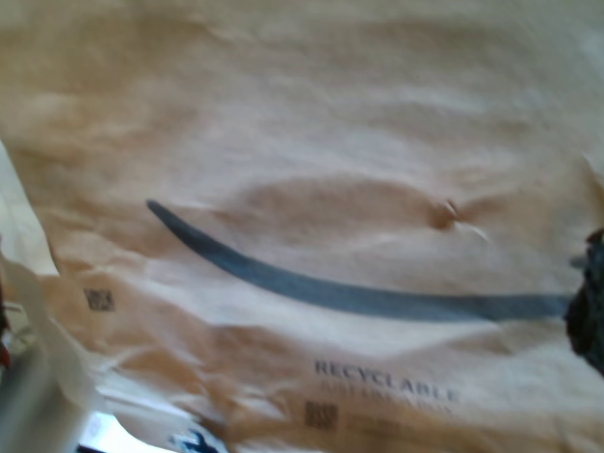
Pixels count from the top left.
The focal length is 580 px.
The scene depth at the black curved logo at 361,298 is 0.322 m.
The scene depth at the point at 456,159 is 0.250 m.
The scene depth at the point at 174,177 is 0.298 m.
